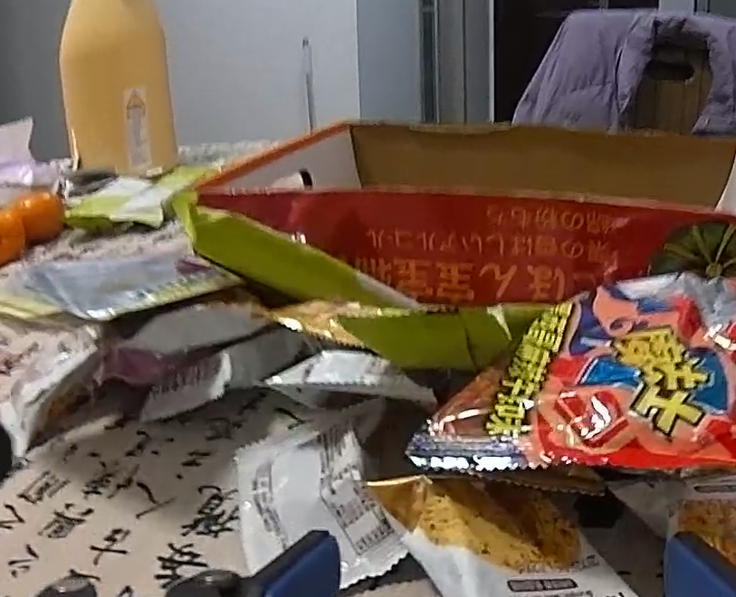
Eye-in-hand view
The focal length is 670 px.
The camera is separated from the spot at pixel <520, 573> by 15.9 cm.
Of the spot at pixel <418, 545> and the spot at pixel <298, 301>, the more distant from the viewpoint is the spot at pixel <298, 301>.
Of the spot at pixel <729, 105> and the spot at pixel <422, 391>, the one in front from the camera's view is the spot at pixel <422, 391>.
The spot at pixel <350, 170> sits 57.1 cm from the camera.
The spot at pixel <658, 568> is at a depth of 18.0 cm.
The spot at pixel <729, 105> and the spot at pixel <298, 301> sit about 111.5 cm from each other.
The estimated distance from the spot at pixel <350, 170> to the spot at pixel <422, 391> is 37.8 cm.
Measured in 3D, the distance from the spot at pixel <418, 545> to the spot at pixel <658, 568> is 7.7 cm.
